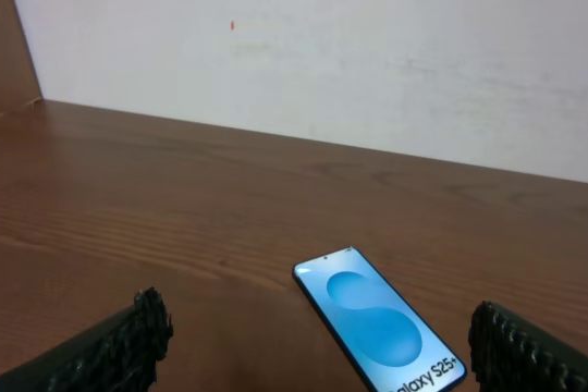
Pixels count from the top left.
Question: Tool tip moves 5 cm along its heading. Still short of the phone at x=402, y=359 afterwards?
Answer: yes

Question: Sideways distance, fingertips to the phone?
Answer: Roughly 6.2 cm right for the phone.

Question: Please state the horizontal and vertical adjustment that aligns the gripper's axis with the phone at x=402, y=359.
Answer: Shift 6.2 cm right and 15.4 cm down.

